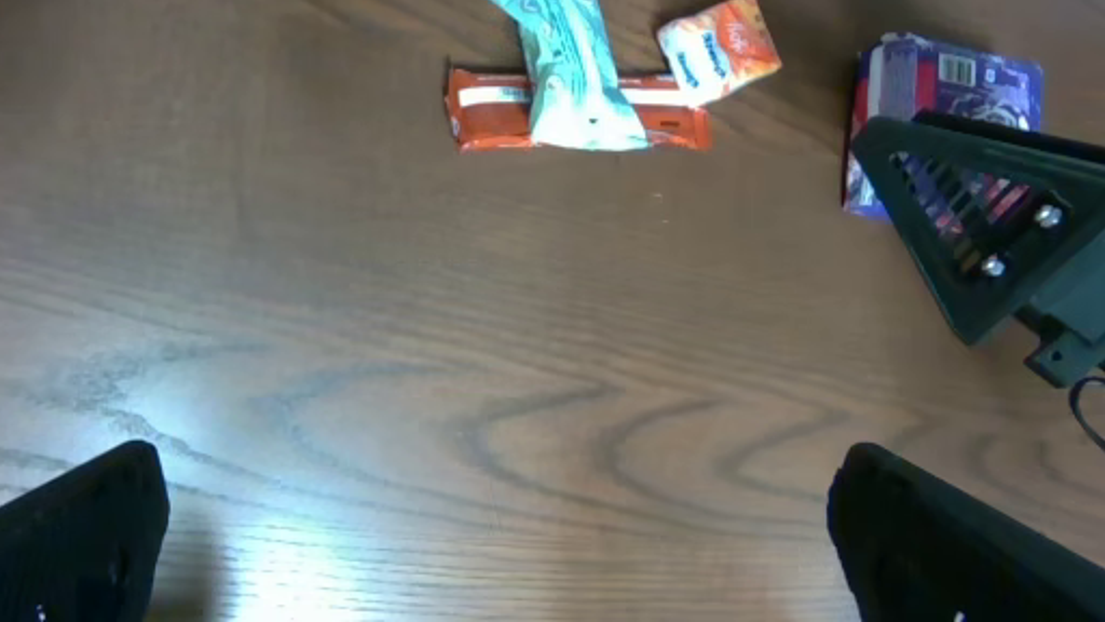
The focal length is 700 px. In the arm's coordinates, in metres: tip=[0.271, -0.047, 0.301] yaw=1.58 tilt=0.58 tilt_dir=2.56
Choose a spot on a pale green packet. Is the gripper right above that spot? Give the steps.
Pale green packet: at (585, 117)
Spot straight below the gripper: (298, 303)
Error right in the picture ≈ 0.143 m
Error up in the picture ≈ 0.102 m
Picture right, in the arm's axes = (cos(yaw), sin(yaw)) = (cos(1.58), sin(1.58)) = (-0.009, 1.000)
Picture up, in the arm's axes = (-sin(yaw), cos(yaw)) = (-1.000, -0.009)
Move = error right * picture right + error up * picture up = 0.143 * (-0.009, 1.000) + 0.102 * (-1.000, -0.009) = (-0.103, 0.142) m
Target = tip + move = (0.271, -0.047) + (-0.103, 0.142) = (0.168, 0.095) m
Distance to move = sqrt((-0.103)^2 + 0.142^2) = 0.175 m
Lined up (within 0.02 m)? 0.175 >= 0.02, so no
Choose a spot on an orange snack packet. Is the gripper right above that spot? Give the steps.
Orange snack packet: at (484, 96)
Spot straight below the gripper: (298, 303)
Error right in the picture ≈ 0.099 m
Error up in the picture ≈ 0.118 m
Picture right, in the arm's axes = (cos(yaw), sin(yaw)) = (cos(1.58), sin(1.58)) = (-0.009, 1.000)
Picture up, in the arm's axes = (-sin(yaw), cos(yaw)) = (-1.000, -0.009)
Move = error right * picture right + error up * picture up = 0.099 * (-0.009, 1.000) + 0.118 * (-1.000, -0.009) = (-0.119, 0.098) m
Target = tip + move = (0.271, -0.047) + (-0.119, 0.098) = (0.152, 0.051) m
Distance to move = sqrt((-0.119)^2 + 0.098^2) = 0.154 m
Lined up (within 0.02 m)? 0.154 >= 0.02, so no
